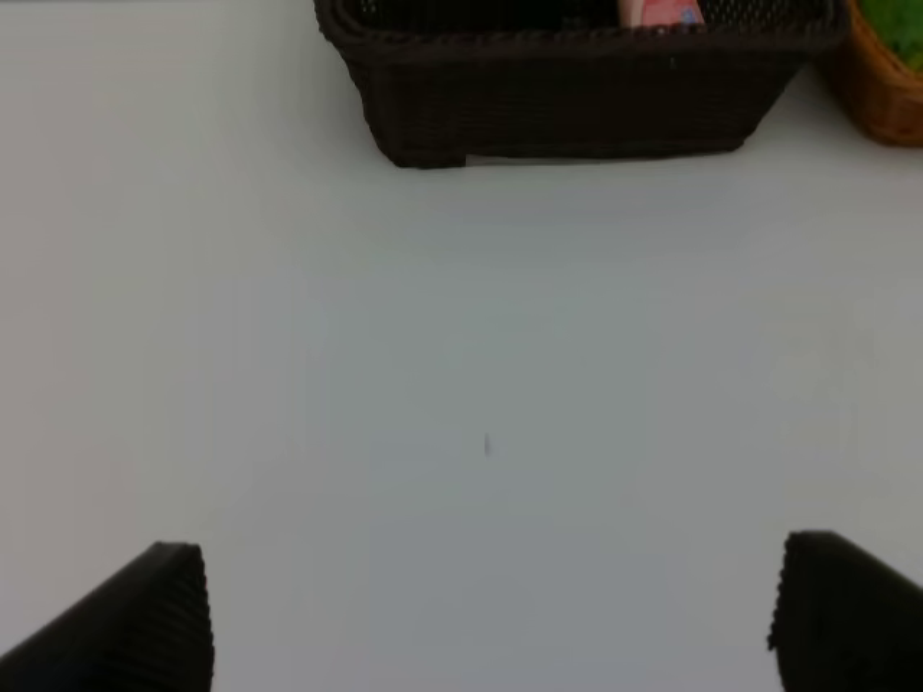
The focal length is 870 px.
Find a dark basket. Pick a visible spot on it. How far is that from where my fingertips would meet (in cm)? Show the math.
Where the fingertips would meet: at (492, 565), depth: about 12.4 cm
Dark basket: at (459, 80), depth: about 47.2 cm
Forward = object depth - fingertip depth = 47.2 - 12.4 = 34.8 cm
Right of the fingertips: about -0.8 cm
Down from the fingertips: about -17.6 cm
Straight-line distance = sqrt(forward^2 + right^2 + down^2) = sqrt(34.8^2 + (-0.8)^2 + (-17.6)^2) = 39.0 cm
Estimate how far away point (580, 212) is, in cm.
52.2
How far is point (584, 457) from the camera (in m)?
0.422
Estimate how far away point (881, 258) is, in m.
0.518
